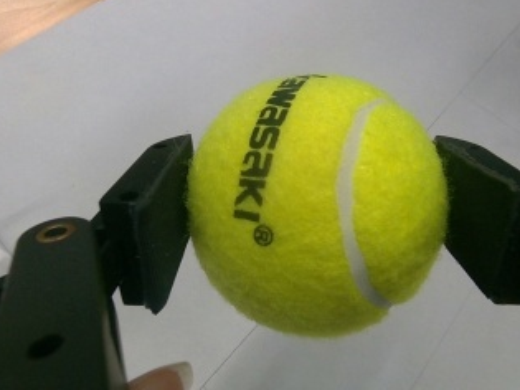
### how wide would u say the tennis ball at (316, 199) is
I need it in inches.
2.6 inches.

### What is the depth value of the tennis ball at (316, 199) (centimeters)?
7.6 centimeters.

